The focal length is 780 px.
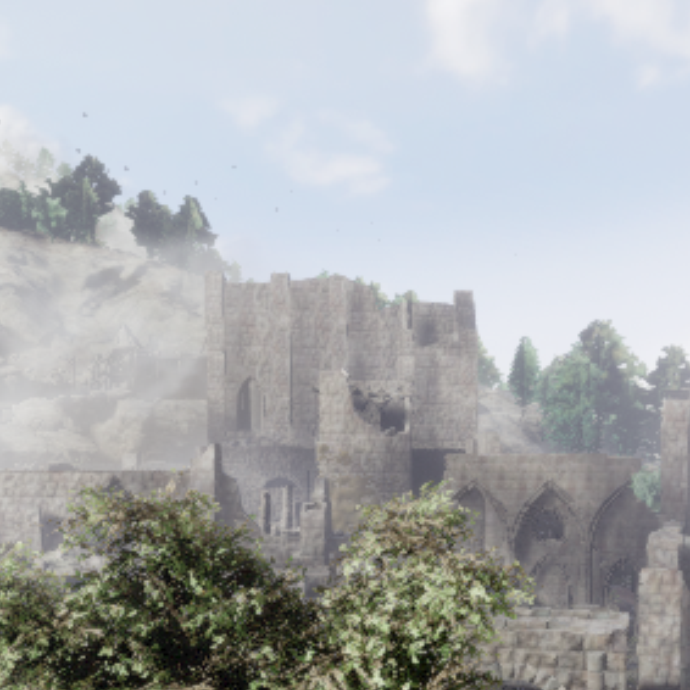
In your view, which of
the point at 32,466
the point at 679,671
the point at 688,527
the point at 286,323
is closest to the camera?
the point at 679,671

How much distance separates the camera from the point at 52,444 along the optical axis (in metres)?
81.0

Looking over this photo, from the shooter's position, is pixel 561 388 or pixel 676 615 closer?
pixel 676 615

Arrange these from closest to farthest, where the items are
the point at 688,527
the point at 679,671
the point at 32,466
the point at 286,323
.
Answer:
the point at 679,671
the point at 688,527
the point at 286,323
the point at 32,466

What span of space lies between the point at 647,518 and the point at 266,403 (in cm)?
3290

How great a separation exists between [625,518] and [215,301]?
121 ft

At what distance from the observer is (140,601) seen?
835 centimetres

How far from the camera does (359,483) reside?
167 feet

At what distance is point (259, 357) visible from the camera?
62.6m

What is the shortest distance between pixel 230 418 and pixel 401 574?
5511 centimetres

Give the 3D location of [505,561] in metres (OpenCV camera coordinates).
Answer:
(8.47, 11.52, 39.06)

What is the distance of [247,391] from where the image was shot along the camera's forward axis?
208 feet

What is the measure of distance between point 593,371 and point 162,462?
4153 cm

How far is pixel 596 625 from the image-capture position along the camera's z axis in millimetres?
19693

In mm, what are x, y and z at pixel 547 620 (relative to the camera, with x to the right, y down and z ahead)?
(5715, 7842, 20530)

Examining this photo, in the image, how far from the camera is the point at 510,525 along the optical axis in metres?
38.9

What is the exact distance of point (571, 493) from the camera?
3835 cm

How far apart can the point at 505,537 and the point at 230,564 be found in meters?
32.4

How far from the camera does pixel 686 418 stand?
36530mm

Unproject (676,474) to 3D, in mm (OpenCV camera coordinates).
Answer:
(16516, 6416, 36318)

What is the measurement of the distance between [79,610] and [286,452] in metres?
49.7

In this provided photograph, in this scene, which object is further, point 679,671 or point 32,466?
point 32,466
